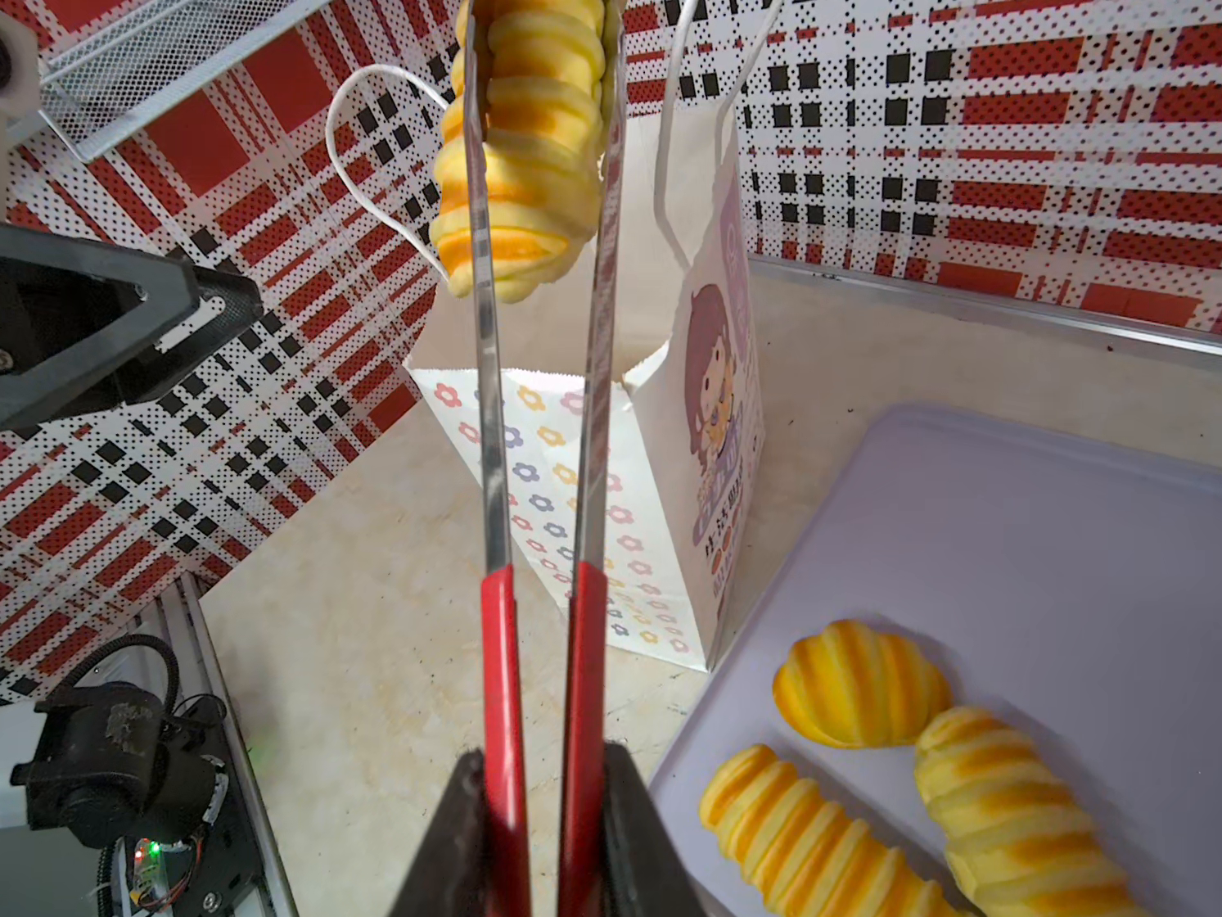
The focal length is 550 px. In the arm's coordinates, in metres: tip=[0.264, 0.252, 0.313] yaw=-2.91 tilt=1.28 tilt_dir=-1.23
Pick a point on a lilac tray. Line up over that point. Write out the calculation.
Lilac tray: pixel (1102, 581)
Going straight down, the gripper lands at: (536, 794)
Offset right in the image ≈ 0.262 m
Offset up in the image ≈ 0.162 m
Image right, in the arm's axes = (cos(yaw), sin(yaw)) = (cos(-2.91), sin(-2.91)) = (-0.973, -0.230)
Image up, in the arm's axes = (-sin(yaw), cos(yaw)) = (0.230, -0.973)
Move = offset right × image right + offset up × image up = 0.262 × (-0.973, -0.230) + 0.162 × (0.230, -0.973) = (-0.218, -0.218) m
New position = tip + move = (0.264, 0.252) + (-0.218, -0.218) = (0.046, 0.034) m
Distance to move = √((-0.218)² + (-0.218)²) = 0.308 m
Lined up already (within 0.02 m)? 0.308 ≥ 0.02, so no
